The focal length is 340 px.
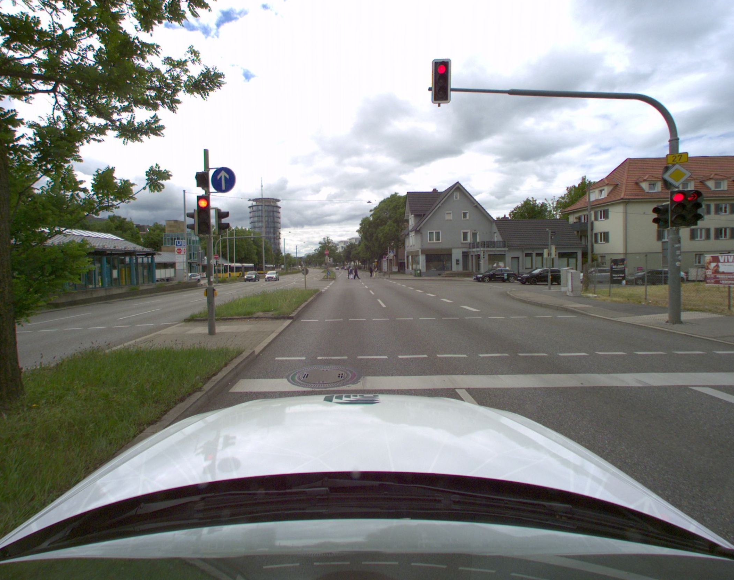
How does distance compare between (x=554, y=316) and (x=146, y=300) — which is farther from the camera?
(x=146, y=300)

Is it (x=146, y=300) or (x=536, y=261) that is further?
(x=536, y=261)

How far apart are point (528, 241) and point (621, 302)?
31095 mm

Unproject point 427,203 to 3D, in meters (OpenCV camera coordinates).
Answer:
(8.32, -12.09, 47.40)

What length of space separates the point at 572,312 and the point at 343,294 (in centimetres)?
1076

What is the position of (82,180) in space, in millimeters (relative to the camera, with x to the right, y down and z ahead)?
(-3210, -1212, 3523)

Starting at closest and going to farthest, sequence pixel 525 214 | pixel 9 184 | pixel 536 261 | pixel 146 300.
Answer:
pixel 9 184 < pixel 146 300 < pixel 536 261 < pixel 525 214

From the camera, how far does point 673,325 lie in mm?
8569

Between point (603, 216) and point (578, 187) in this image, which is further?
point (578, 187)

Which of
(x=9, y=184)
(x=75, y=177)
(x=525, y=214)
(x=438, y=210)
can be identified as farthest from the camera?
(x=525, y=214)

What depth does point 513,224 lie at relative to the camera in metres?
43.0

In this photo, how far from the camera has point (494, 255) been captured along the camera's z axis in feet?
146

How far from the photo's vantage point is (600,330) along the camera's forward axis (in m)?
8.37

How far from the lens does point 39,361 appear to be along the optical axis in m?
5.75

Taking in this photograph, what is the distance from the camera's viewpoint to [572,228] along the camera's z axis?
42855 millimetres

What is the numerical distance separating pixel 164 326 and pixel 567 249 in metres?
43.4

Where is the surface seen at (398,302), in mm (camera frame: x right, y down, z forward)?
(1302, 492, 14866)

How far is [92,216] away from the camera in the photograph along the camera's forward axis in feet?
10.7

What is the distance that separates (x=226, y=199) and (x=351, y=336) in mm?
4203

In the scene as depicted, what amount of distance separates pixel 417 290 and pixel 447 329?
1347cm

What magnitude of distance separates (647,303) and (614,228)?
37.8 meters

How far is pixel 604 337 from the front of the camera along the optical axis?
7479 mm

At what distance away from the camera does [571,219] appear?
50.0m
